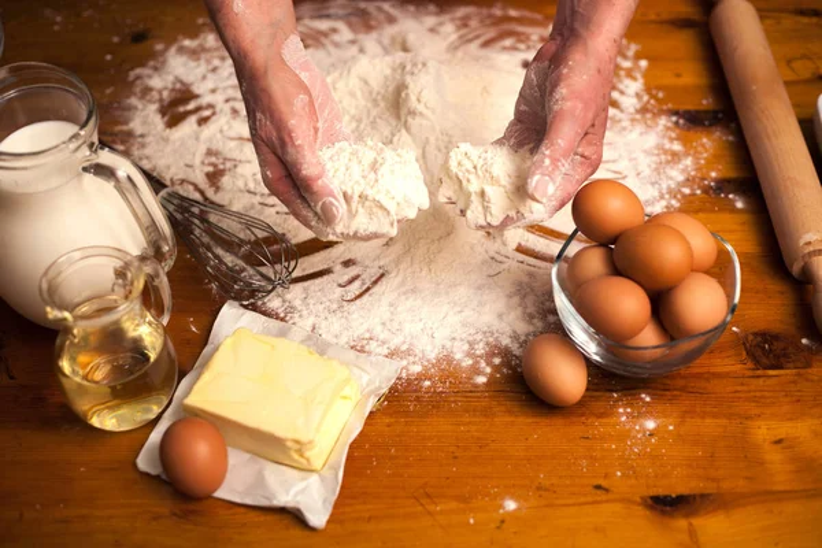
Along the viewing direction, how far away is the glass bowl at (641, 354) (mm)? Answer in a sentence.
I'd say 774 millimeters.

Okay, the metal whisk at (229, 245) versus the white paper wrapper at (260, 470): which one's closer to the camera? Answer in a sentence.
It looks like the white paper wrapper is nearer.

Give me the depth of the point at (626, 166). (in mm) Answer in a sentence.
That's 954 millimeters.

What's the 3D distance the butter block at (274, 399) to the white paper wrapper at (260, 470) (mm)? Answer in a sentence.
That's roughly 48 millimeters.

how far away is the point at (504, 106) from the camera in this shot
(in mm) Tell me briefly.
973 millimeters or so.

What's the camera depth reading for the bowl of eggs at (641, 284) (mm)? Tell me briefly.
Somewhere near 775 millimeters.

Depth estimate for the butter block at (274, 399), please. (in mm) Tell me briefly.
Around 757 millimeters.

